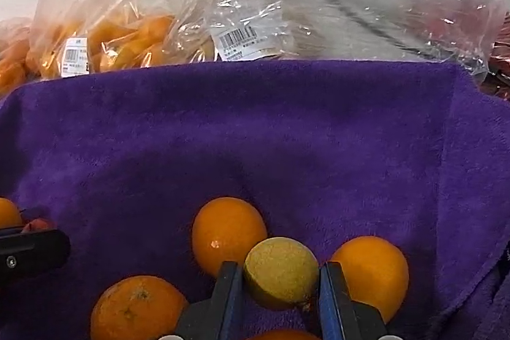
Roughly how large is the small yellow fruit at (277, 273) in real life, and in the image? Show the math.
Actual span ≈ 2.3 cm
Opposite edges: (244, 273), (318, 273)
Apparent span = 318 − 244 = 74 px
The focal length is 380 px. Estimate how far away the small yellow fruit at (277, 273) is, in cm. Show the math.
Distance = focal length × actual span ÷ apparent span = 380 × 2.3 ÷ 74 = 11.8 cm
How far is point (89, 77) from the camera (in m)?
0.234
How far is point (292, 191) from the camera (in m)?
0.187
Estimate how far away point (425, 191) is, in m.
0.176
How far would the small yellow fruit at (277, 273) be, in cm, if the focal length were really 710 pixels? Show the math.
Distance = focal length × actual span ÷ apparent span = 710 × 2.3 ÷ 74 = 22.1 cm
